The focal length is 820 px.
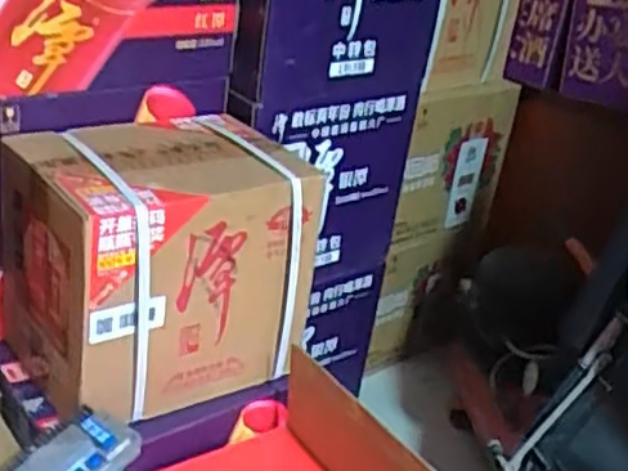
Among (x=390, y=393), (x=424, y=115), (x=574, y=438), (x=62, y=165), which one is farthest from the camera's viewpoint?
(x=390, y=393)

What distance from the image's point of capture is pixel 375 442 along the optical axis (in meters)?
0.911

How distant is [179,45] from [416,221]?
65.0cm

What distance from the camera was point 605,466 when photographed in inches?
40.15

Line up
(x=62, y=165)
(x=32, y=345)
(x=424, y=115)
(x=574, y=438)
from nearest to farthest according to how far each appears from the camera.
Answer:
(x=62, y=165) < (x=32, y=345) < (x=574, y=438) < (x=424, y=115)

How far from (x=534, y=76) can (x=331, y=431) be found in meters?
0.847

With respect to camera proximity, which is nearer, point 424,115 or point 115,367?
point 115,367

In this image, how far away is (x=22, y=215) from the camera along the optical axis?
0.885 m

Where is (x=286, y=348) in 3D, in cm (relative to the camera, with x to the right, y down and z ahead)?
(-3.5, 14.4, 104.9)

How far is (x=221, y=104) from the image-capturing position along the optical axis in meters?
1.110

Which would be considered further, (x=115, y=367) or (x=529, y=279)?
(x=529, y=279)

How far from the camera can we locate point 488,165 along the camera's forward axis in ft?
5.168

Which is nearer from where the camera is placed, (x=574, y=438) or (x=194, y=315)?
(x=194, y=315)

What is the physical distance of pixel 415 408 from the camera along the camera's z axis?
61.69 inches

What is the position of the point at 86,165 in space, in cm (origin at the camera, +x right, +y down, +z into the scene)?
(-24.2, -7.5, 86.8)

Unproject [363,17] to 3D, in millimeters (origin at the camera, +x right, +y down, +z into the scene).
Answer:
(68, -300, 1135)

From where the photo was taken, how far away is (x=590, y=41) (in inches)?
57.32

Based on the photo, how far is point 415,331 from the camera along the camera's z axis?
5.572 ft

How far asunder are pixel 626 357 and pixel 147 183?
2.024 ft

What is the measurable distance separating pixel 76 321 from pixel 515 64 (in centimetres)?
98.6

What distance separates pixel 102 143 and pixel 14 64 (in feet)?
0.415

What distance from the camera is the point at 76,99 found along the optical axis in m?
0.938

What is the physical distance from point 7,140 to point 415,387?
3.243 ft
